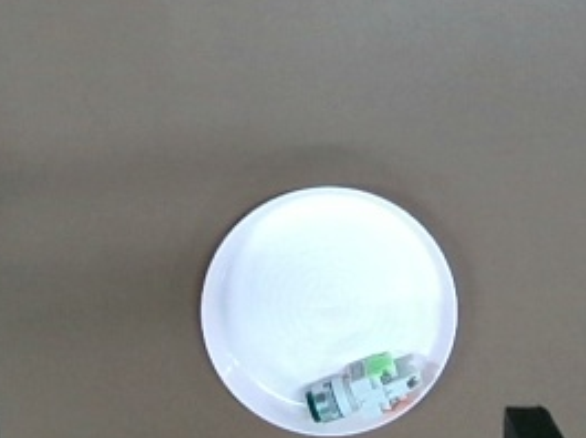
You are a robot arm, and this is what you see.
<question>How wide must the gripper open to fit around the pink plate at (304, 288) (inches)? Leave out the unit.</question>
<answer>7.3</answer>
